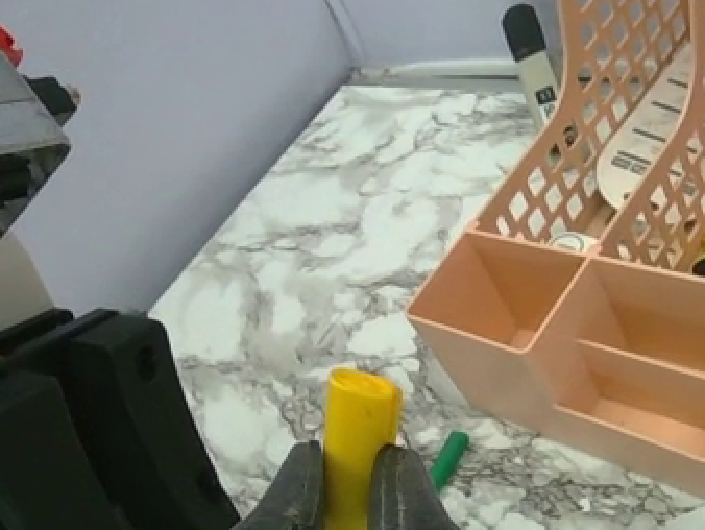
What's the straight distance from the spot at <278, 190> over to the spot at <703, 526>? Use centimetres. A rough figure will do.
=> Looks like 50 centimetres.
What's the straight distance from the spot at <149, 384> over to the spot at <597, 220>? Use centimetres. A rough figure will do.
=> Looks like 40 centimetres.
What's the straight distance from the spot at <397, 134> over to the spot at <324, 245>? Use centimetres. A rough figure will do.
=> Looks like 13 centimetres.
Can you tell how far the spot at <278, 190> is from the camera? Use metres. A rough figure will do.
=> That's 0.77 metres.
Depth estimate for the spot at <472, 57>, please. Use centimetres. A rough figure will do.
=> The camera is 76 centimetres from the spot at <472, 57>.
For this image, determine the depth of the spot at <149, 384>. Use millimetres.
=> Roughly 182 millimetres from the viewpoint.
